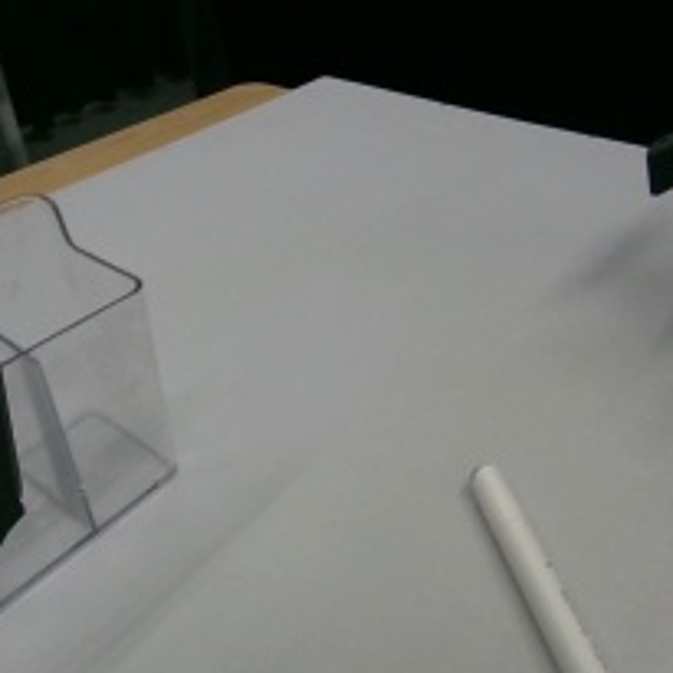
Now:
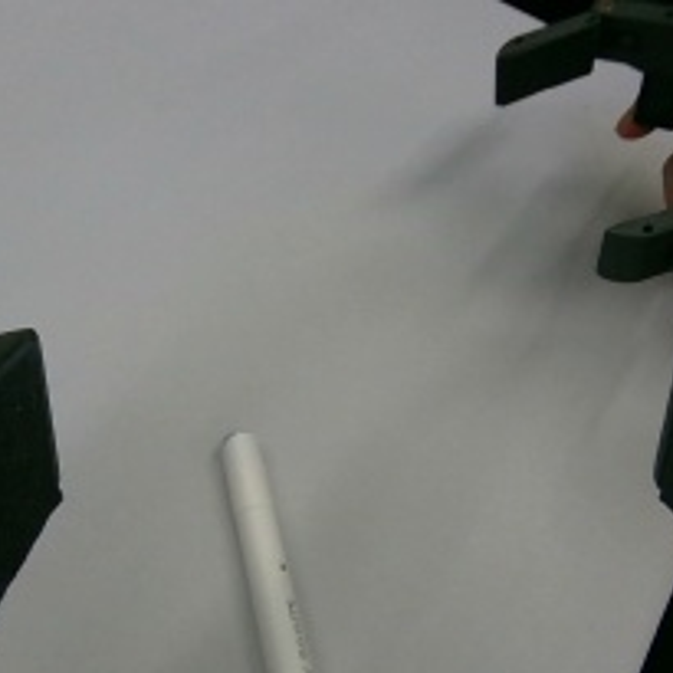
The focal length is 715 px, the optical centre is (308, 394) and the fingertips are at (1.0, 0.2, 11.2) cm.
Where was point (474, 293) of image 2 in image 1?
[659, 354]
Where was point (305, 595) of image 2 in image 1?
[571, 592]
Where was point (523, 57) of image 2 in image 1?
[669, 152]
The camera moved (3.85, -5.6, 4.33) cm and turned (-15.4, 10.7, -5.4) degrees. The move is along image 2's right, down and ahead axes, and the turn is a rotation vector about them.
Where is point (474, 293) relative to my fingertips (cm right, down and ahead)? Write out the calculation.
Same point in image 1: (659, 354)
Lens distortion: small
Corrected for the turn = (659, 354) rotated by (15.4, -10.7, 5.4) degrees = (528, 190)
Disparity in y = 190 - 293 = -103 px
Pixels from centre = 190 - 394 = -204 px
Depth = (focal length * move down - pixels from centre * move ahead) / disparity = (715 * (-5.6) - (-204) * 4.33) / (-103) = (-4004 - (-883.32)) / (-103) = -3120.68 / (-103) = 30.3 cm
Right of the camera = (x - centre x) * depth / focal length = (474 - 308) * 30.3 / 715 = 7.0 cm
Down from the camera = (y - centre y) * depth / focal length = (293 - 394) * 30.3 / 715 = -4.3 cm
Offset = (right, down, depth) - fingertips = (7.0, -4.3, 30.3) - (1.0, 0.2, 11.2) = (6.0, -4.5, 19.1) cm
Is that point where the fingertips would close? no
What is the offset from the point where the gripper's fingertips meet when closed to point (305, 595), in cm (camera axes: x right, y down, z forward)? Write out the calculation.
Same point in image 1: (571, 592)
Lens distortion: small
Corrected for the turn = (571, 592) rotated by (15.4, -10.7, 5.4) degrees = (411, 406)
Disparity in y = 406 - 595 = -189 px
Pixels from centre = 406 - 394 = 12 px
Depth = (focal length * move down - pixels from centre * move ahead) / disparity = (715 * (-5.6) - 12 * 4.33) / (-189) = (-4004 - 51.96) / (-189) = -4055.96 / (-189) = 21.5 cm
Right of the camera = (x - centre x) * depth / focal length = (305 - 308) * 21.5 / 715 = -0.1 cm
Down from the camera = (y - centre y) * depth / focal length = (595 - 394) * 21.5 / 715 = 6.0 cm
Offset = (right, down, depth) - fingertips = (-0.1, 6.0, 21.5) - (1.0, 0.2, 11.2) = (-1.1, 5.8, 10.3) cm
Is that point where the fingertips would close? no
